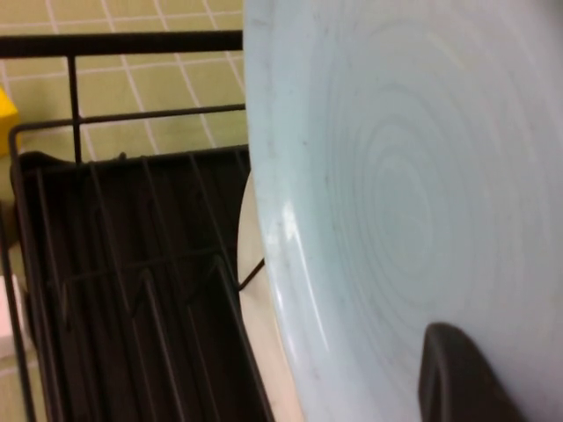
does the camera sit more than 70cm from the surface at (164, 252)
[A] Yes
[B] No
B
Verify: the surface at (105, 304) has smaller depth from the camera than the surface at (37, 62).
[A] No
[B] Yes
B
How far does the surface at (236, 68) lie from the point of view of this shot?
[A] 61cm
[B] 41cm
B
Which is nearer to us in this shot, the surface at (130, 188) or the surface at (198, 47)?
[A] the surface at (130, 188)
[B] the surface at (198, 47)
B
